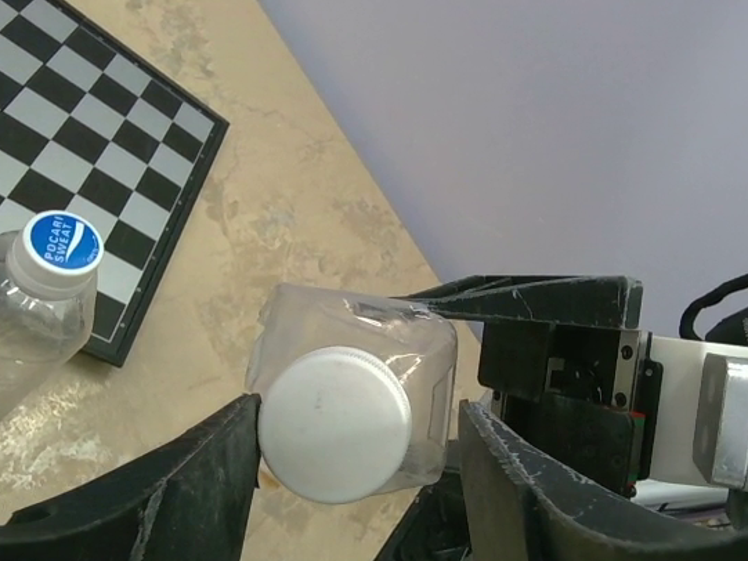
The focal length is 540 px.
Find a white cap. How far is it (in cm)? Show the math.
Pixel: (335, 412)
Endpoints: (335, 347), (335, 503)
Span in the image = 503 - 347 = 156 px
Actual span: about 3.9 cm
Depth = focal length * actual span / span in the image = 540 * 3.9 / 156 = 13.5 cm
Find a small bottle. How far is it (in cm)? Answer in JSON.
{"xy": [15, 307], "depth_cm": 22.7}
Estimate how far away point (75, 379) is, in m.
0.394
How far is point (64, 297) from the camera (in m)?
0.229
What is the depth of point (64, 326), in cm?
24.6
